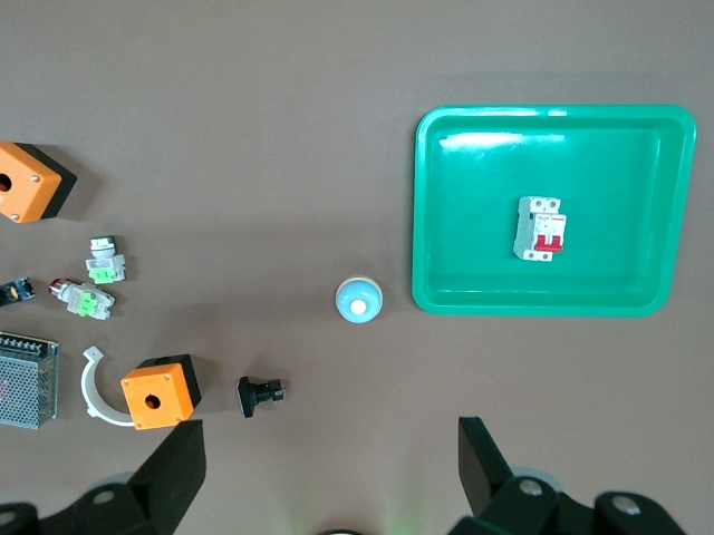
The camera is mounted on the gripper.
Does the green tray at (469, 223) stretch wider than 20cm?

yes

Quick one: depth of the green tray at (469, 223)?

57.5cm

